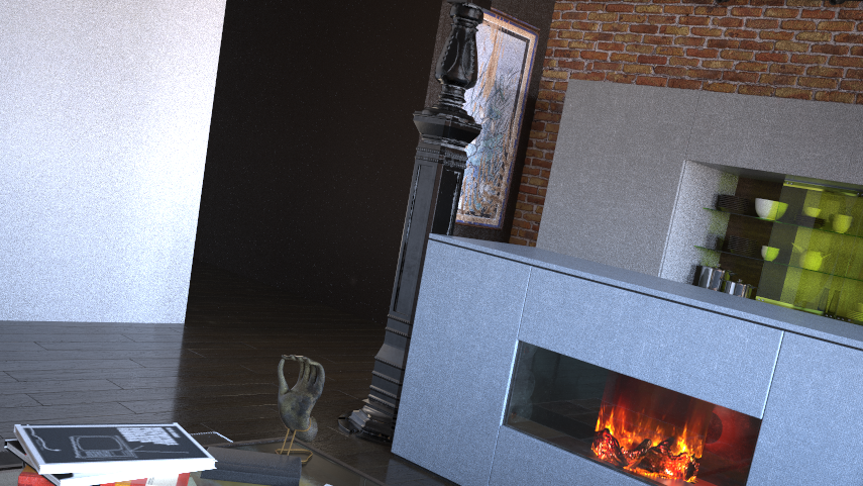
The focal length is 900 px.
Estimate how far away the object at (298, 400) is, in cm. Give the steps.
Edge pixels: (303, 355), (290, 454)
Actual size ≈ 20.8 cm
Apparent size = √((303 - 290)² + (454 - 355)²) = 100 px
Depth = focal length · actual size / apparent size = 900 · 20.8 / 100 = 187.2 cm
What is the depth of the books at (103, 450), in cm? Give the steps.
Edge pixels: (25, 452), (207, 451)
Actual size ≈ 30.4 cm
Apparent size = √((207 - 25)² + (452 - 451)²) = 182 px
Depth = focal length · actual size / apparent size = 900 · 30.4 / 182 = 150.3 cm
